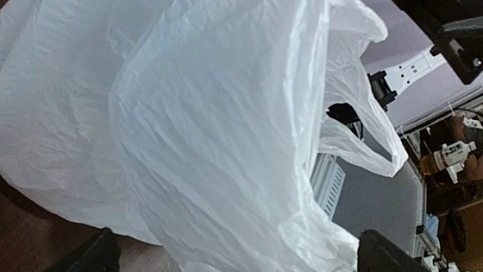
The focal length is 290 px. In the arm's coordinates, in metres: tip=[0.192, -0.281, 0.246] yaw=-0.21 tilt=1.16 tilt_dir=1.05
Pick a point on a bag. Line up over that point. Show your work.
Bag: pixel (205, 129)
Where the gripper would land: (106, 259)
Error right in the picture ~ -0.018 m, ignoring height (the point only appears right of the landing spot because of the viewpoint)
Error up in the picture ~ 0.040 m
Picture right, in the arm's axes = (cos(yaw), sin(yaw)) = (cos(-0.21), sin(-0.21)) = (0.978, -0.208)
Picture up, in the arm's axes = (-sin(yaw), cos(yaw)) = (0.208, 0.978)
Move = error right * picture right + error up * picture up = -0.018 * (0.978, -0.208) + 0.040 * (0.208, 0.978) = (-0.009, 0.043) m
Target = tip + move = (0.192, -0.281) + (-0.009, 0.043) = (0.183, -0.238) m
Length of the move = sqrt((-0.009)**2 + 0.043**2) = 0.044 m
Lined up already (within 0.02 m)? 0.044 >= 0.02, so no
